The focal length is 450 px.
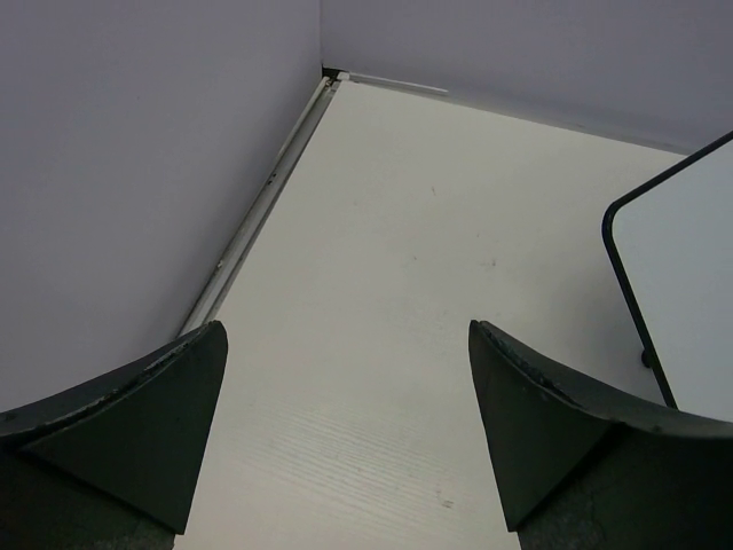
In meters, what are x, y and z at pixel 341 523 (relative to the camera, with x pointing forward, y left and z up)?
(0.395, 0.020, -0.214)

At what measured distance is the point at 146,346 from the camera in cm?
48.5

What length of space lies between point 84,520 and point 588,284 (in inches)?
21.99

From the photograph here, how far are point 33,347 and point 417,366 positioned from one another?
1.118 feet

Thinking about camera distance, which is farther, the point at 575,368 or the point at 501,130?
the point at 501,130

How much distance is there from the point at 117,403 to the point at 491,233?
0.541 metres

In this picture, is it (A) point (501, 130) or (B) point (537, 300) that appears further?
(A) point (501, 130)

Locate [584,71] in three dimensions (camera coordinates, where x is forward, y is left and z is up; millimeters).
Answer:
(655, -324, 306)

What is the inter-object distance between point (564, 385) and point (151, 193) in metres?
0.432

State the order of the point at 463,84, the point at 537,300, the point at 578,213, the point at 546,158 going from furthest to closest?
the point at 463,84 → the point at 546,158 → the point at 578,213 → the point at 537,300

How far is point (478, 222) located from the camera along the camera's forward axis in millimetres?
583

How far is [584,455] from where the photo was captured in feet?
0.236

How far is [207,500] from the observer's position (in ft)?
1.321

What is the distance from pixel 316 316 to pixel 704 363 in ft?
1.197

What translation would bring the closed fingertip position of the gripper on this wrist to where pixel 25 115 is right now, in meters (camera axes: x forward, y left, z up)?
(0.137, 0.213, 0.123)

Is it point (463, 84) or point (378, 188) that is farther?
point (463, 84)

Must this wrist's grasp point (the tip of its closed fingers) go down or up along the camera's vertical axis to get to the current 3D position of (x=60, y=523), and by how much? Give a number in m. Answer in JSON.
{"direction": "down", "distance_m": 0.022}

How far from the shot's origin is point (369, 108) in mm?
707

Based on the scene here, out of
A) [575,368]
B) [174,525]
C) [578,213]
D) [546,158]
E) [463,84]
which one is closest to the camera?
[174,525]

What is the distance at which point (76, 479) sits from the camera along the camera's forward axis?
72 millimetres

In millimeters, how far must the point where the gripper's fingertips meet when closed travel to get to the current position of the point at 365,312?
361

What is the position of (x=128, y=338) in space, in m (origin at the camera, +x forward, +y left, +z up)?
(0.456, 0.240, -0.060)

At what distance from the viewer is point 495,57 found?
67.8 cm

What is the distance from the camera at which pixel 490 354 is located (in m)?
0.125

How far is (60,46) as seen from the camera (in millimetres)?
296

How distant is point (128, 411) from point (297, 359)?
394mm

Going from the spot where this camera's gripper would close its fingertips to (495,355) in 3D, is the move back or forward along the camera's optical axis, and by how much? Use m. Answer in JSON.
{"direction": "back", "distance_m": 0.028}
